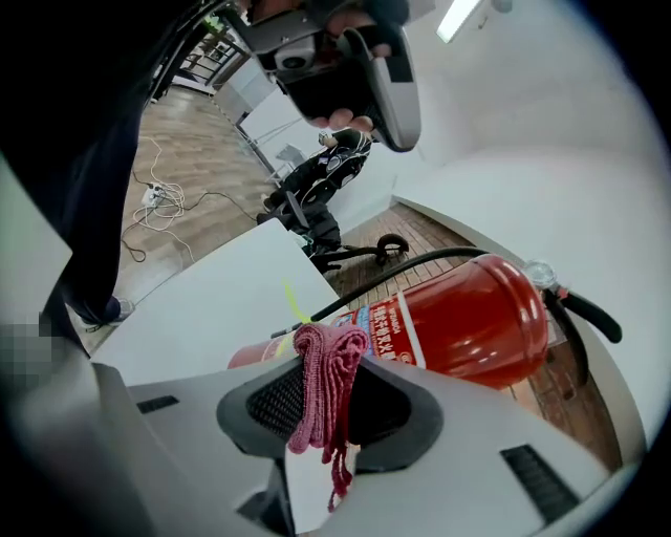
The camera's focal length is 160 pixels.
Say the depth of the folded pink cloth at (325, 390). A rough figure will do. roughly 8 cm
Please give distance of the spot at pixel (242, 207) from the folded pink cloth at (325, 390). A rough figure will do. roughly 189 cm
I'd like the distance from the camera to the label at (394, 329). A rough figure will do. roughly 12 cm
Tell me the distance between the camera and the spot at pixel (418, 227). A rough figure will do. roughly 119 cm
